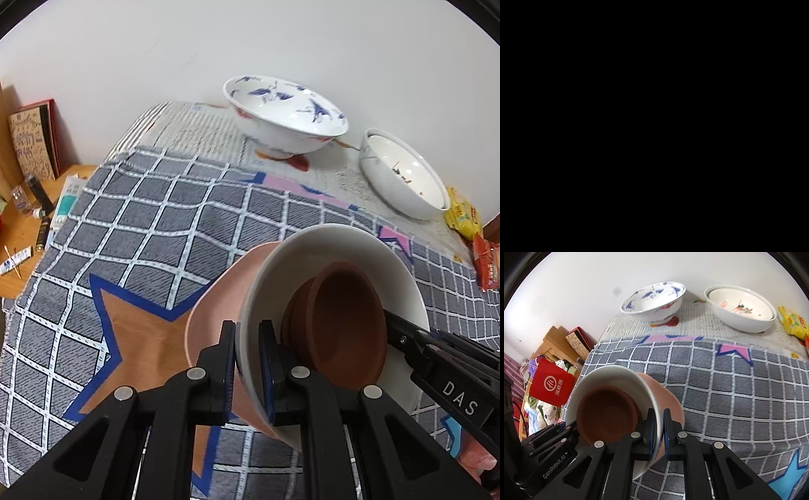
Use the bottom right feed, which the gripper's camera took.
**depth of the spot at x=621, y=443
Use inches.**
roughly 2.7 in

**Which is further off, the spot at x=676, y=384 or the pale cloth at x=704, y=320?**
the pale cloth at x=704, y=320

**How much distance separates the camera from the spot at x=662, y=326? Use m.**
roughly 0.293 m

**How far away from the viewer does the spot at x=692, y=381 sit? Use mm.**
roughly 200 mm

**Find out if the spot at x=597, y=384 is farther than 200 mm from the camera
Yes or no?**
no

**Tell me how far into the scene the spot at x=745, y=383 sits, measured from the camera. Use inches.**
roughly 6.7 in

